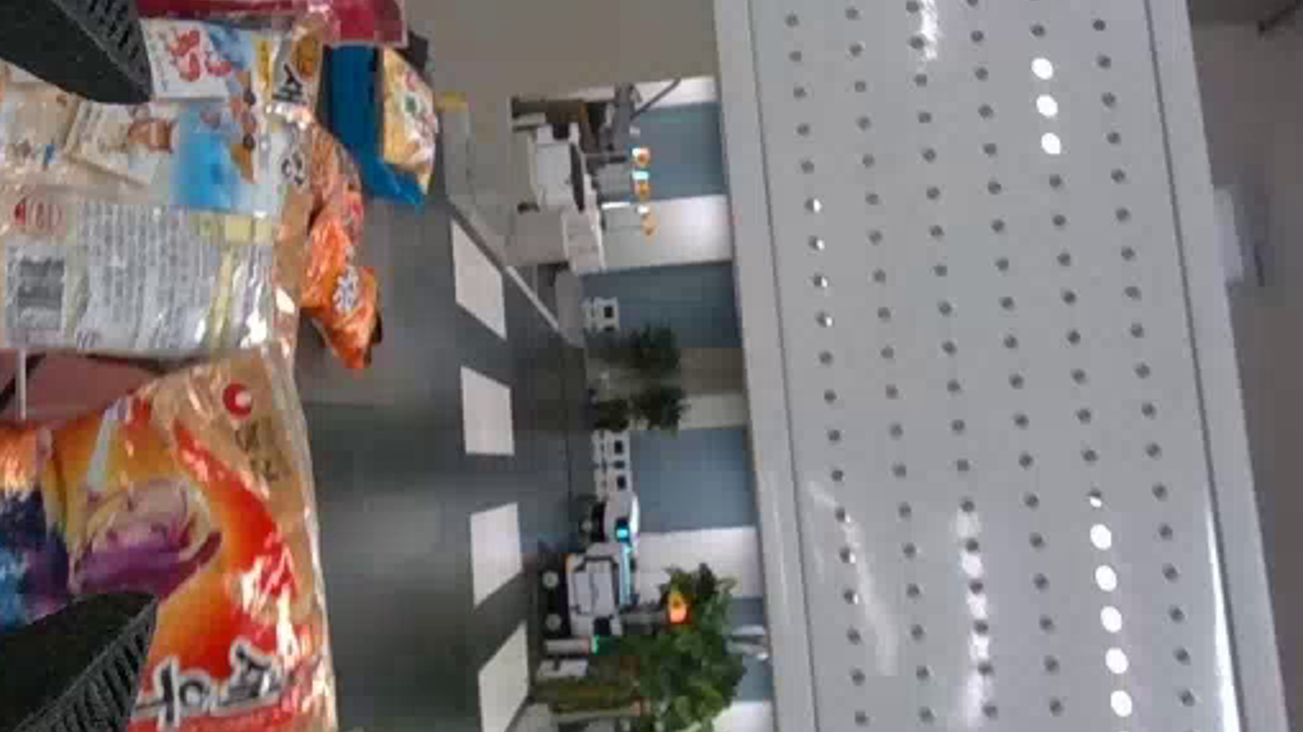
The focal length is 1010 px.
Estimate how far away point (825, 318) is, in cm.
40.7
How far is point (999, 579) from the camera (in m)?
0.391
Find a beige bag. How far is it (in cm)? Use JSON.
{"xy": [26, 223], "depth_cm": 36.4}
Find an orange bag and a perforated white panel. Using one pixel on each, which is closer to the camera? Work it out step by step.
Orange bag: pixel (103, 528), depth ≈ 35.8 cm
Perforated white panel: pixel (976, 349), depth ≈ 40.0 cm
Depths: 35.8 < 40.0
Answer: orange bag
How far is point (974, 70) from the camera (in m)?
0.411
